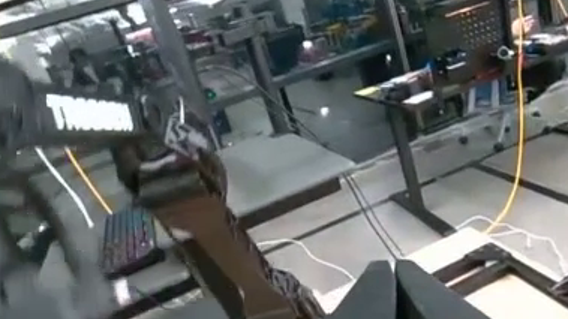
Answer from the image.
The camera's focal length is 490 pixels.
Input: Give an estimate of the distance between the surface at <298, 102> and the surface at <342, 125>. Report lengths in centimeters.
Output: Around 44.3 cm.
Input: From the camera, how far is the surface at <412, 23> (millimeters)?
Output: It's roughly 4390 mm from the lens.
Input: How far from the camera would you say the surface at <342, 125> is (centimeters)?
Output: Maybe 446.6 cm.
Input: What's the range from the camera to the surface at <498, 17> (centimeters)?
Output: Somewhere near 244.7 cm.
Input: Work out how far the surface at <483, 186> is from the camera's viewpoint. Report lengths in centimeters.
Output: Looks like 318.8 cm.
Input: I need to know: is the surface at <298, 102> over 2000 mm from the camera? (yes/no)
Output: yes
